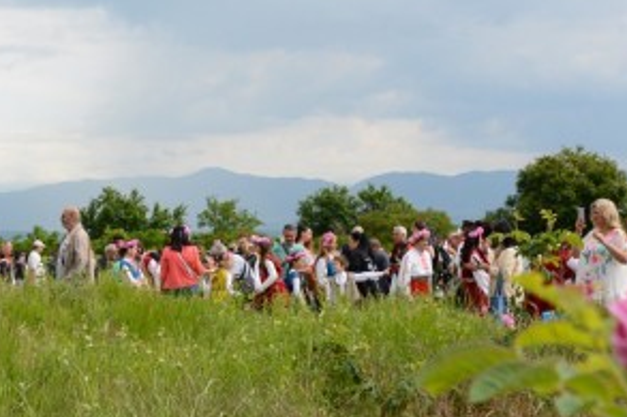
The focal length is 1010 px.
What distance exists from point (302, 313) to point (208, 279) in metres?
6.51

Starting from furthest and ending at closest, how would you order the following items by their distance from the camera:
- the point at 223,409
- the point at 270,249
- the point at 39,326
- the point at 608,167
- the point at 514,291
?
1. the point at 608,167
2. the point at 270,249
3. the point at 514,291
4. the point at 39,326
5. the point at 223,409

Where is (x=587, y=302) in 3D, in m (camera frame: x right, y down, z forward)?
(0.24, 0.08, 0.90)

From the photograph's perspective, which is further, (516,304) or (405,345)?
(516,304)

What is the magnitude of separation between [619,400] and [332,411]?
4484mm

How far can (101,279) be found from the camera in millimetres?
9650

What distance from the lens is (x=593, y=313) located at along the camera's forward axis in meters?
0.86

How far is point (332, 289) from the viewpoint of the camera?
14713 millimetres

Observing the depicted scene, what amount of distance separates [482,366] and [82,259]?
10.2 metres

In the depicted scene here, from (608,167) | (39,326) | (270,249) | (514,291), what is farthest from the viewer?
(608,167)

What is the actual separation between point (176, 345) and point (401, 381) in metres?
1.78

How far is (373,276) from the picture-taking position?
14239mm

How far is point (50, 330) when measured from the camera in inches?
280

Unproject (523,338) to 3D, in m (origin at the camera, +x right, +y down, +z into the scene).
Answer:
(0.23, 0.14, 1.10)

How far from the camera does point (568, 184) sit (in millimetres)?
65907

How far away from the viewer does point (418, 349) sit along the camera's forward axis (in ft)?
21.1

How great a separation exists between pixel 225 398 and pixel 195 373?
55cm

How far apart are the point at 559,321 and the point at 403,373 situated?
16.3 feet

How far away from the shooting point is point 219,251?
17158mm

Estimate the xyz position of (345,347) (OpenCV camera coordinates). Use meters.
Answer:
(0.20, 0.86, 6.29)

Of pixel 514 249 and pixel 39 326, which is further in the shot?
pixel 514 249

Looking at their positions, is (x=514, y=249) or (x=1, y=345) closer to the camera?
(x=1, y=345)

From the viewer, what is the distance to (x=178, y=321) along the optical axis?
7.95 meters
